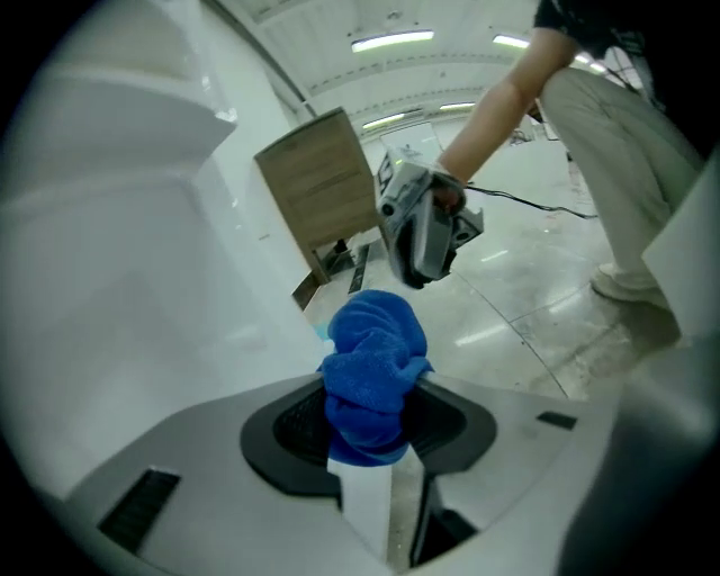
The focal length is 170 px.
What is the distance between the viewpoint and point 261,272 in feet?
0.456

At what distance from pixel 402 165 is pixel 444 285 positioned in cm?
39.3

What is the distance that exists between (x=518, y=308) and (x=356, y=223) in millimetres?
694

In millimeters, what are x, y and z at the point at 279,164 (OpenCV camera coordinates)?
(-384, -570, 643)

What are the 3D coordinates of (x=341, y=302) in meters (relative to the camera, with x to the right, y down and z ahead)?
(-0.080, 0.058, 0.652)

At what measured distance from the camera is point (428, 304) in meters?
0.434

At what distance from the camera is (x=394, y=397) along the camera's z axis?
7.6 cm

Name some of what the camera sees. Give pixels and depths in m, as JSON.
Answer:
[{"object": "blue cloth", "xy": [371, 375], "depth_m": 0.079}]

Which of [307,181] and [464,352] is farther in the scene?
[307,181]

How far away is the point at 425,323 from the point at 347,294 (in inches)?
15.22

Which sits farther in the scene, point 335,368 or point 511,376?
point 511,376

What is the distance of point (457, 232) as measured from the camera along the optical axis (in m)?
0.199

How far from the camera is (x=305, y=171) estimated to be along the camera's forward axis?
0.660 meters

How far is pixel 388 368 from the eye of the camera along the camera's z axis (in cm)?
8.2

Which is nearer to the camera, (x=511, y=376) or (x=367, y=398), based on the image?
(x=367, y=398)

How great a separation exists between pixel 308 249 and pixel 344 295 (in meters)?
0.346

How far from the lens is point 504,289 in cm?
34.7

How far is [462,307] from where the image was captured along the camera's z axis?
0.366m
